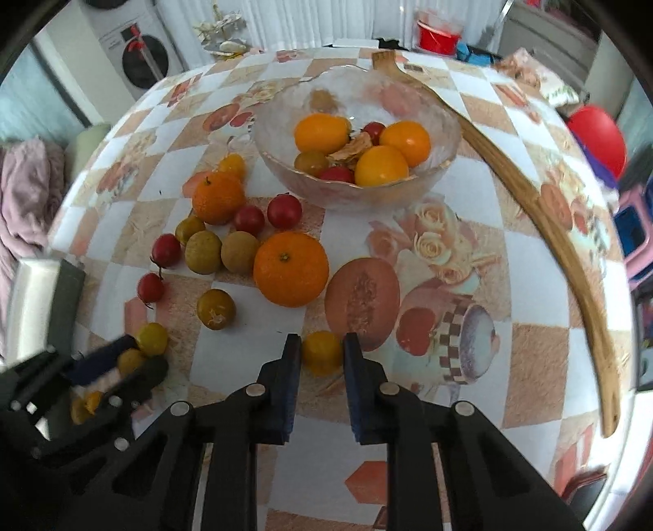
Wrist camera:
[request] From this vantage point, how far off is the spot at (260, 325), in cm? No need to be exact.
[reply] 14 cm.
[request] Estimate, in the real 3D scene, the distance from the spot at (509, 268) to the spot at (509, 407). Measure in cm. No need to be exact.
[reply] 9 cm.
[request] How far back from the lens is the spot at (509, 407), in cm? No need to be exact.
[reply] 10 cm.
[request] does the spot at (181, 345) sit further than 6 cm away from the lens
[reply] Yep.
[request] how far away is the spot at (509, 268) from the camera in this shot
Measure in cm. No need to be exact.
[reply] 13 cm.
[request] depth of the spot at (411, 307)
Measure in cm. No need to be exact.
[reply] 13 cm.
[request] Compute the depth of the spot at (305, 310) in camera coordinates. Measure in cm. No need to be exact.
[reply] 14 cm.
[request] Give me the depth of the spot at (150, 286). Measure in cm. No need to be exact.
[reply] 14 cm.
